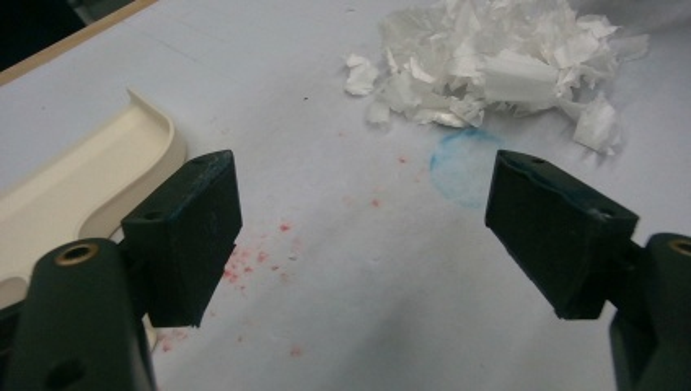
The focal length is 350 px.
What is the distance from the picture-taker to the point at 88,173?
22.0 cm

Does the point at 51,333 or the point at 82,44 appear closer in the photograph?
the point at 51,333

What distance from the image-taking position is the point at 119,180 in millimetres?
212

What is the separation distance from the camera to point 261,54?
0.273 meters

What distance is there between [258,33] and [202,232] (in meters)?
0.257

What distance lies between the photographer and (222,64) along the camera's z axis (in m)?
0.274

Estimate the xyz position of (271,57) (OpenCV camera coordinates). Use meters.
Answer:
(-0.055, -0.104, 0.267)

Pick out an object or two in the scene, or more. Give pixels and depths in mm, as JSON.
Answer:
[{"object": "blue stain", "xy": [462, 166], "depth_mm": 174}, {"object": "dustpan", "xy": [74, 196], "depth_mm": 210}]

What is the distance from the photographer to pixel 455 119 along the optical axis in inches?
7.51

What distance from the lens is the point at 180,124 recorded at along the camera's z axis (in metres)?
0.237

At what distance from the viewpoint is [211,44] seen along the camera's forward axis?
0.976 ft

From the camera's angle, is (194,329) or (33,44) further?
(33,44)

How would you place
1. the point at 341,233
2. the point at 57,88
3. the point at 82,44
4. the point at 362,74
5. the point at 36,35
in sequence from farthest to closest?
the point at 36,35, the point at 82,44, the point at 57,88, the point at 362,74, the point at 341,233

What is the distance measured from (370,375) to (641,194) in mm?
135

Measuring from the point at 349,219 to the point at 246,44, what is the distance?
0.197 meters

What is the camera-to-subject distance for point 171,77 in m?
0.277

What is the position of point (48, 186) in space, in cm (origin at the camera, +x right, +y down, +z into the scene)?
(-18.6, -0.5, 22.0)

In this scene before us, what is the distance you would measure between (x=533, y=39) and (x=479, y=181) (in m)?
0.099
